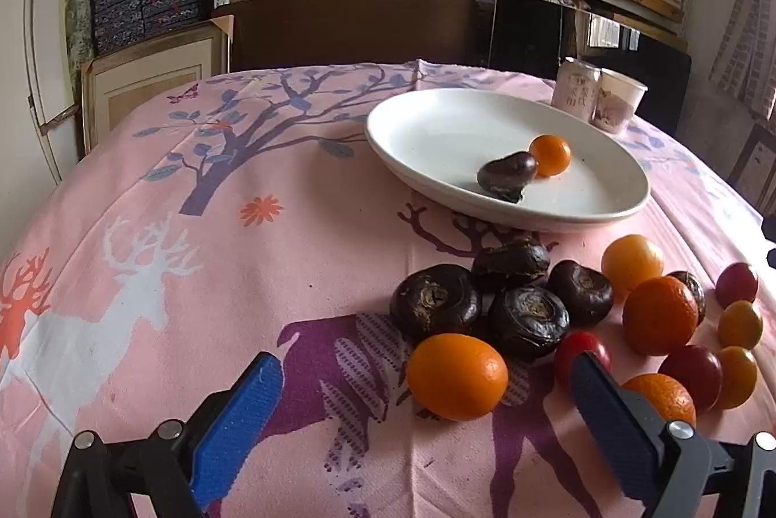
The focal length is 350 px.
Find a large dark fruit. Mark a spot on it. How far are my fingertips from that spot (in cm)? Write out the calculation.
Where the fingertips would meet: pixel (424, 350), depth ~ 13.1 cm
Large dark fruit: pixel (437, 301), depth ~ 16.8 cm
Forward = object depth - fingertip depth = 16.8 - 13.1 = 3.7 cm
Right of the fingertips ~ 0.6 cm
Down from the fingertips ~ -1.4 cm
Total distance = sqrt(forward**2 + right**2 + down**2) = sqrt(3.7**2 + 0.6**2 + (-1.4)**2) = 4.0 cm
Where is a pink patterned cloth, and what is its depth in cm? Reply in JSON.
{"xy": [236, 220], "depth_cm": 21.9}
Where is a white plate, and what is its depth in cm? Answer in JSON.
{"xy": [434, 138], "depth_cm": 32.6}
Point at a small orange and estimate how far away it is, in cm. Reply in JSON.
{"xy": [456, 373], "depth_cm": 12.7}
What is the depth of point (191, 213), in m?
0.221
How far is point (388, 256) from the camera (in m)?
0.209
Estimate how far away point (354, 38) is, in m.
0.971
